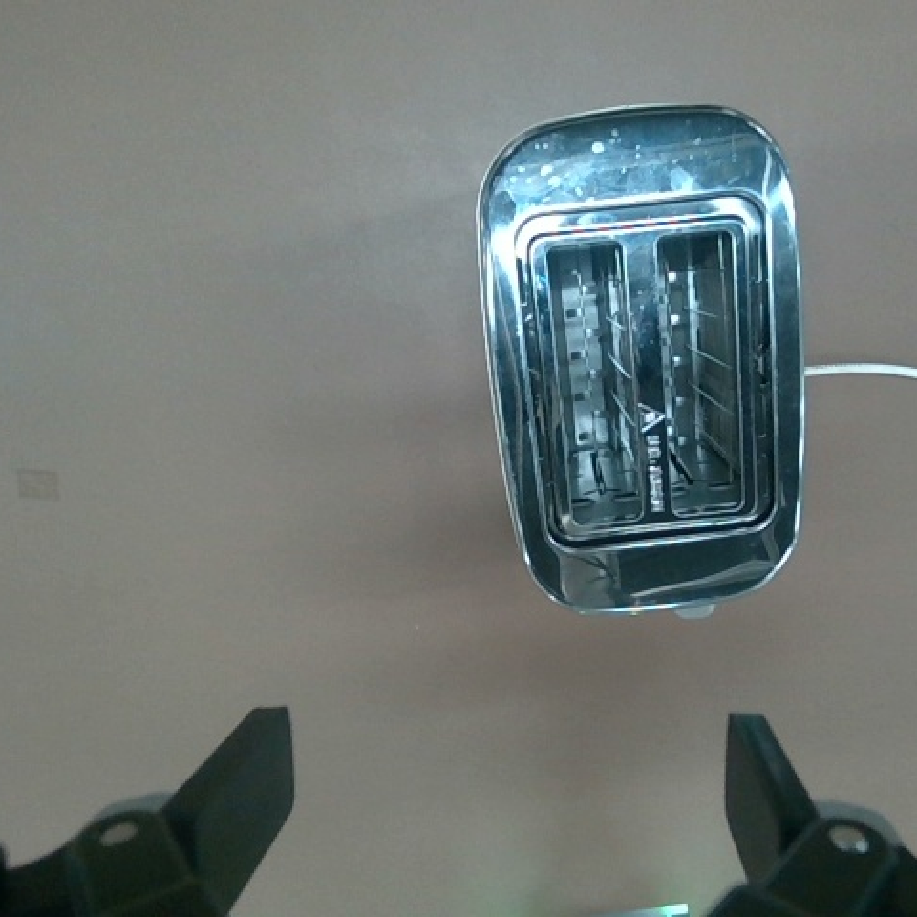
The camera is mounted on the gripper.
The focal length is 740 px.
Estimate the left/right move needed to align the gripper with the toaster at [637, 172].
Answer: right by 46 mm
Tell me how much farther the gripper must advance to line up with the toaster at [637, 172].
Answer: 195 mm
How much higher or lower than the tool line is the toaster at [637, 172], as seen by the wrist camera?
Answer: up by 171 mm
